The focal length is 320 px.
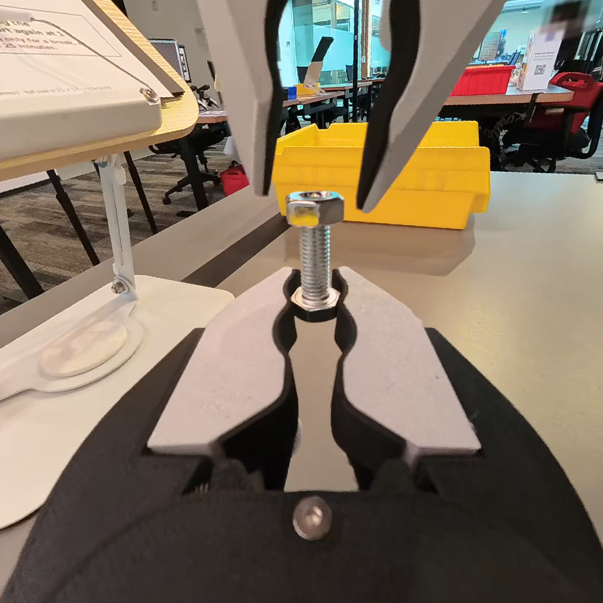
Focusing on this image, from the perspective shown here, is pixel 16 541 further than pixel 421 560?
Yes

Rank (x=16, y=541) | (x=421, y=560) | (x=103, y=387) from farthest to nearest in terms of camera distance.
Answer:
(x=103, y=387)
(x=16, y=541)
(x=421, y=560)

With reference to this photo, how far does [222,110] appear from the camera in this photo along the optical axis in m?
2.433

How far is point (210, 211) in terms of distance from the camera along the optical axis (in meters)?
0.550

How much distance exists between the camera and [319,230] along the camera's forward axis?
0.314 feet

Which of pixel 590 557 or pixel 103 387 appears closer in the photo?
pixel 590 557

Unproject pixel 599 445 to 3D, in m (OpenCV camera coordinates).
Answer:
(0.170, 0.081, 0.174)

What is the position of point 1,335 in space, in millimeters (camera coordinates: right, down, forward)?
(-281, 30, 311)

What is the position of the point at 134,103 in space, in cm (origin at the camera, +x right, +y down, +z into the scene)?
(-10.7, -12.8, 20.6)

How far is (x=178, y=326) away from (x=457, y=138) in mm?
514

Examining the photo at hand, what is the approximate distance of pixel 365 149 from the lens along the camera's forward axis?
0.087 m

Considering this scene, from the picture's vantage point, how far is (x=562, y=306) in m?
0.271

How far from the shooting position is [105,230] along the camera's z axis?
8.430 feet

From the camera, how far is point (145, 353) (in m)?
0.267

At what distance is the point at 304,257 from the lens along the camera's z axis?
102 millimetres

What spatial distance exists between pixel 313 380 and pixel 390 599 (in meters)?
0.191

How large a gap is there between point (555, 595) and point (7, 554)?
232 mm

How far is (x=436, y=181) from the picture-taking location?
37.6 cm

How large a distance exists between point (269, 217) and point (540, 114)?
220.7cm

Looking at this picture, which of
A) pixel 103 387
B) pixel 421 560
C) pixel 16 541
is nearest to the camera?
pixel 421 560

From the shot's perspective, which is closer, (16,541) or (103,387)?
(16,541)

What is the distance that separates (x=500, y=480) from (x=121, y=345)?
0.915 ft

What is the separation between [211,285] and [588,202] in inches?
21.49
